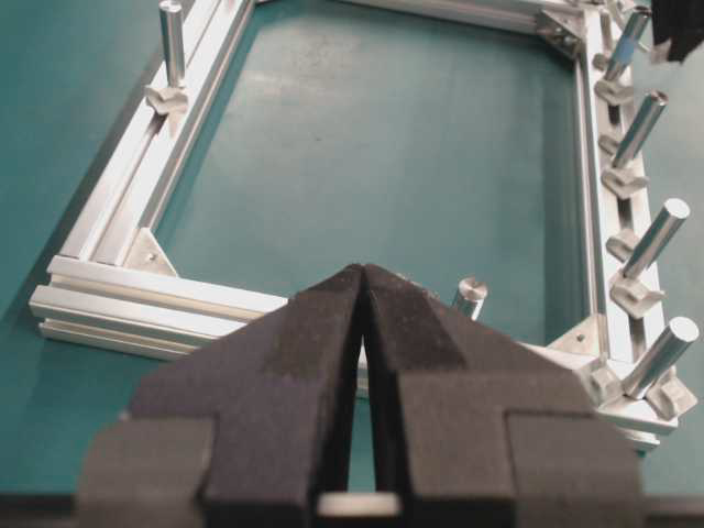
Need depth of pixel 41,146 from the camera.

Roughly 423 millimetres.

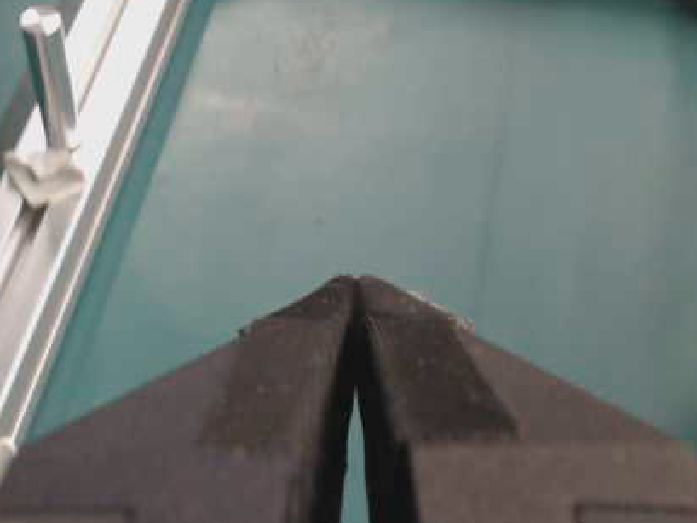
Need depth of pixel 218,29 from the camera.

Roughly 445 millimetres.

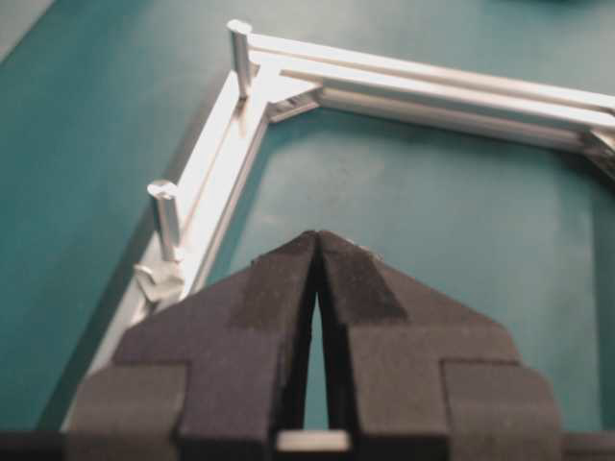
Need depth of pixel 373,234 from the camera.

Roughly 374 millimetres.

